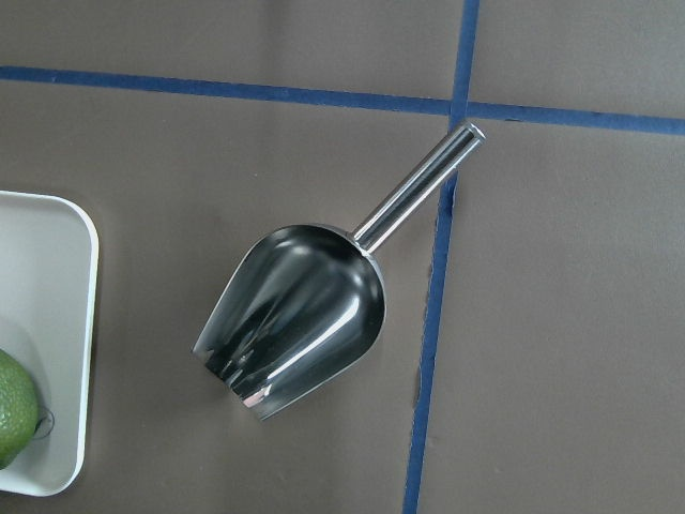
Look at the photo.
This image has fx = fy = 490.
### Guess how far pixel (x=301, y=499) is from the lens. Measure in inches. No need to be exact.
14 in.

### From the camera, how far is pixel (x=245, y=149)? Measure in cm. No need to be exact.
35 cm.

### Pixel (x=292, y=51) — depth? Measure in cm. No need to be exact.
34 cm.

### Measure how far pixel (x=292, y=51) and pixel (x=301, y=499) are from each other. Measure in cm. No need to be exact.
32 cm.

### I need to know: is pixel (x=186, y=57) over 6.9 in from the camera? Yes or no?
Yes.

